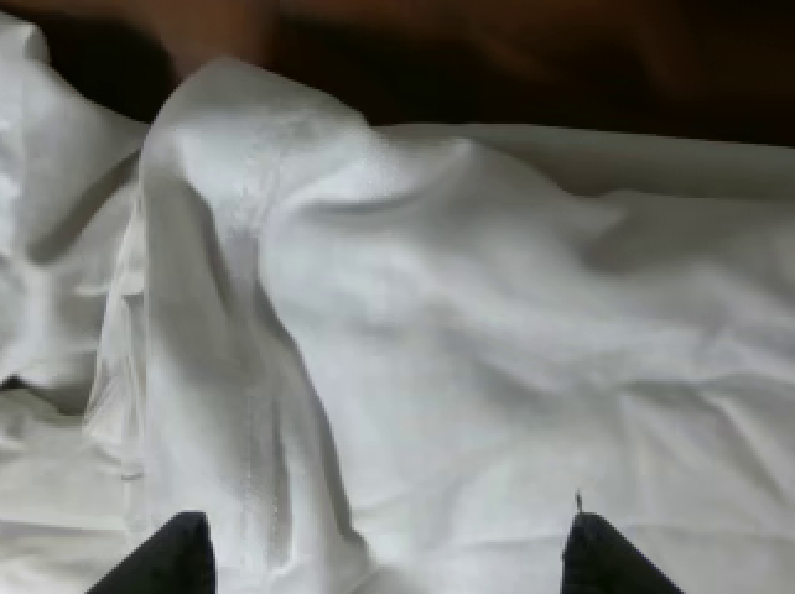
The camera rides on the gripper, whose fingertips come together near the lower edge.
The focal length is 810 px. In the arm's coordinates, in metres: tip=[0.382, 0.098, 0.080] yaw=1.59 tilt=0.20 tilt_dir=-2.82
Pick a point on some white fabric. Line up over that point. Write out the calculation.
White fabric: at (451, 322)
Going straight down, the gripper lands at: (417, 340)
Error right in the image ≈ 0.007 m
Error up in the image ≈ 0.010 m
Image right, in the arm's axes = (cos(yaw), sin(yaw)) = (cos(1.59), sin(1.59)) = (-0.019, 1.000)
Image up, in the arm's axes = (-sin(yaw), cos(yaw)) = (-1.000, -0.019)
Move = error right × image right + error up × image up = 0.007 × (-0.019, 1.000) + 0.010 × (-1.000, -0.019) = (-0.010, 0.007) m
Goal = tip + move = (0.382, 0.098) + (-0.010, 0.007) = (0.372, 0.105) m
Distance to move = √((-0.010)² + 0.007²) = 0.012 m
Lined up to begin with (within 0.02 m)? 0.012 < 0.02, so yes
